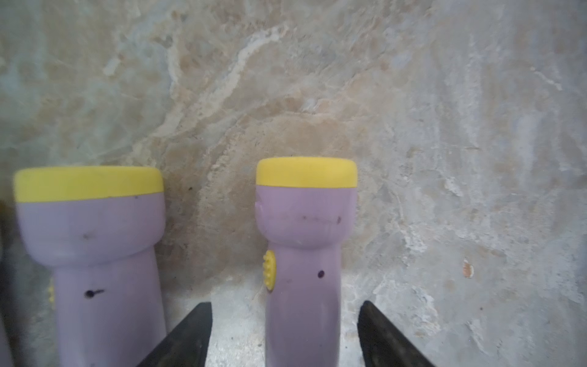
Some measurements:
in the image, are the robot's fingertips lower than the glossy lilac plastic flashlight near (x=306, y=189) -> yes
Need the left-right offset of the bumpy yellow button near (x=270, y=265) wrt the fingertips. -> 0.7 cm to the left
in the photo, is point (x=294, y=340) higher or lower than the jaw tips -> lower
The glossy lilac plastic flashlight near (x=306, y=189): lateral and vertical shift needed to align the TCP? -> 0.8 cm to the right; 5.4 cm up
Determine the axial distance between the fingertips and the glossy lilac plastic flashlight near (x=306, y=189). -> ~0.7 cm
